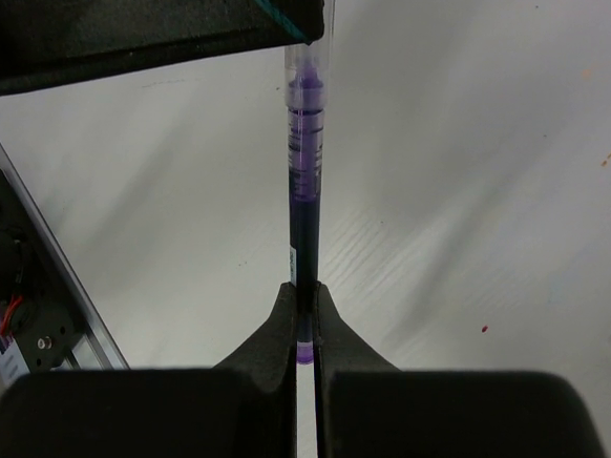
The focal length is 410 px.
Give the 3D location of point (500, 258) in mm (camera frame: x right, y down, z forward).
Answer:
(95, 15, 197)

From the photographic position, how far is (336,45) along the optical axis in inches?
9.66

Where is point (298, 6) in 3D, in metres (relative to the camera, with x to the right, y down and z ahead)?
(-0.001, -0.047, 0.088)

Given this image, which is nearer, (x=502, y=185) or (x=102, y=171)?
(x=502, y=185)

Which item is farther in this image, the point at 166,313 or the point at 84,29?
the point at 166,313

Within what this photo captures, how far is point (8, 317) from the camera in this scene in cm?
34.9

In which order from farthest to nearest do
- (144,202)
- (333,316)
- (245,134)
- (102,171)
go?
(102,171), (144,202), (245,134), (333,316)

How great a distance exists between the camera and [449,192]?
210 mm

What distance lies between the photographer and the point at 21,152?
387 mm

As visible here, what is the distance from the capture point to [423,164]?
0.713ft

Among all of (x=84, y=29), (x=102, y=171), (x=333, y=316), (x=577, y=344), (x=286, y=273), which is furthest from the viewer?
(x=102, y=171)

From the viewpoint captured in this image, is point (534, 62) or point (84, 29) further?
point (534, 62)

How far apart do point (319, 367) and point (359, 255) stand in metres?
0.154

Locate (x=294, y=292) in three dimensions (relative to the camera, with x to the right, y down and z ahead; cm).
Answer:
(-0.4, 2.1, 13.5)

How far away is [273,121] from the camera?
0.262 meters

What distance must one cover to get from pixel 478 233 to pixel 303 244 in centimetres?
11.0

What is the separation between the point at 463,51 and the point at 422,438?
224 mm

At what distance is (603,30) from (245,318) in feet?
0.787

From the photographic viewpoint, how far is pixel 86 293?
0.332 m

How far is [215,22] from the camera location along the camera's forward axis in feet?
0.291

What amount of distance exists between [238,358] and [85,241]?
0.302 metres

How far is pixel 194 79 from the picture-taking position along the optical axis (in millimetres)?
295

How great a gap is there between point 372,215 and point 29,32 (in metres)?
0.173
